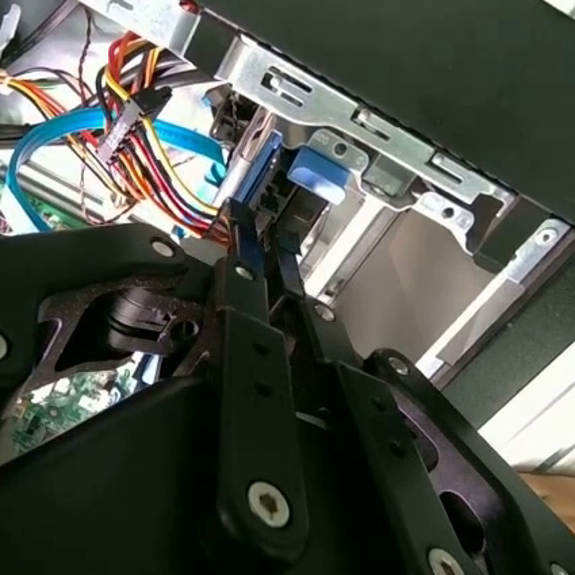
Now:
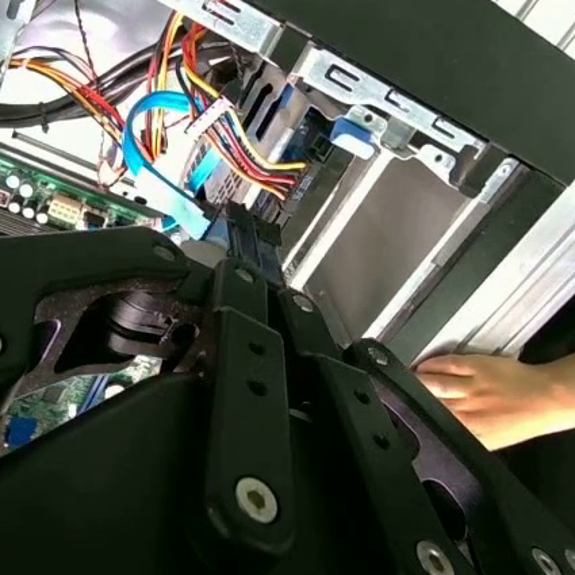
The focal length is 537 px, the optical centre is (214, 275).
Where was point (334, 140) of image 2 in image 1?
[291, 174]
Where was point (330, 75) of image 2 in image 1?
[270, 82]
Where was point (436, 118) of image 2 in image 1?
[432, 152]
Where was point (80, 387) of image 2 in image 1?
hidden
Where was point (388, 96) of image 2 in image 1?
[357, 116]
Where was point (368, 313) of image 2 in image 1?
hidden
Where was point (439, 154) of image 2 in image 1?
[448, 207]
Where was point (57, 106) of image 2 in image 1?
[42, 128]
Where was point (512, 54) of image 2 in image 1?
[546, 61]
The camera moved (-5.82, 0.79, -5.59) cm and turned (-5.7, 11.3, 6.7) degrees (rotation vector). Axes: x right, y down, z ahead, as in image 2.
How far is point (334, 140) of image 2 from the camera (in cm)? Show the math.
Same point in image 1: (291, 174)
Lens distortion: small
Corrected for the turn = (291, 174) rotated by (5.7, -11.3, -6.7) degrees = (170, 116)
Parallax in x = 170 − 334 = -164 px
Pixels from centre = 170 − 214 = -44 px
Depth = (focal length × move right − pixels from centre × move ahead) ÷ parallax = (537 × (-5.82) − (-44) × (-5.59)) ÷ (-164) = (-3125.34 − 245.96) ÷ (-164) = -3371.3 ÷ (-164) = 20.6 cm
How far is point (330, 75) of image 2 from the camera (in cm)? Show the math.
Same point in image 1: (270, 82)
Lens distortion: small
Corrected for the turn = (270, 82) rotated by (5.7, -11.3, -6.7) degrees = (137, 19)
Parallax in x = 137 − 330 = -193 px
Pixels from centre = 137 − 214 = -77 px
Depth = (focal length × move right − pixels from centre × move ahead) ÷ parallax = (537 × (-5.82) − (-77) × (-5.59)) ÷ (-193) = (-3125.34 − 430.43) ÷ (-193) = -3555.77 ÷ (-193) = 18.4 cm
